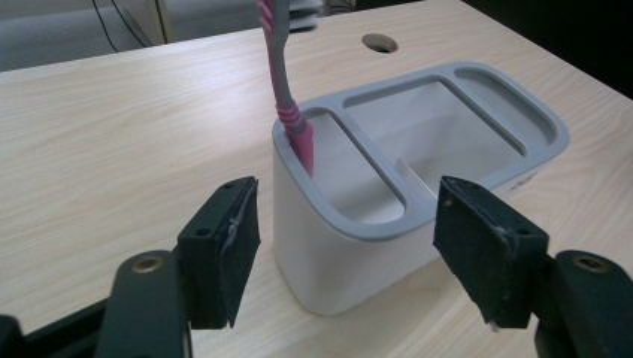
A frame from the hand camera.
The camera sees the pink-and-grey toothbrush at column 288, row 105 at a depth of 11.9cm.
Along the camera's viewing axis, pixel column 517, row 99 is 18.6cm out.
Ranking pixel column 236, row 26 and pixel column 314, row 311 by depth, the farther comes out as pixel column 236, row 26.
